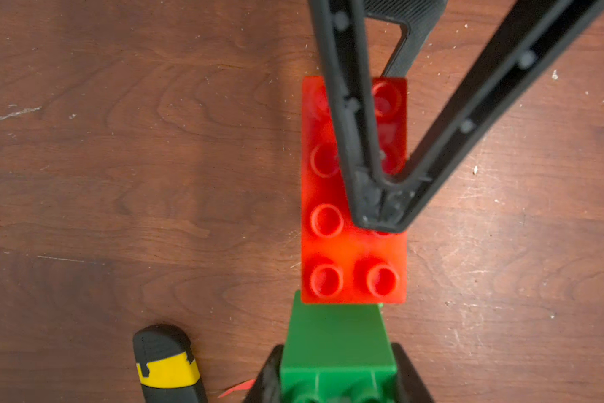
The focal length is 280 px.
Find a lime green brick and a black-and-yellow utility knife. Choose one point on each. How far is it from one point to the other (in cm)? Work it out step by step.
Lime green brick: pixel (338, 365), depth ≈ 8.0 cm
Black-and-yellow utility knife: pixel (175, 398), depth ≈ 21.0 cm
Difference across the image ≈ 15.6 cm
Depth difference = 21.0 - 8.0 = 13.0 cm
Total distance = sqrt(difference across the image^2 + depth difference^2) = sqrt(15.6^2 + 13.0^2) = 20.3 cm
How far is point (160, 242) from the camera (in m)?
0.224
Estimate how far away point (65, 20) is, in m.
0.220
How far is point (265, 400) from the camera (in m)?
0.070
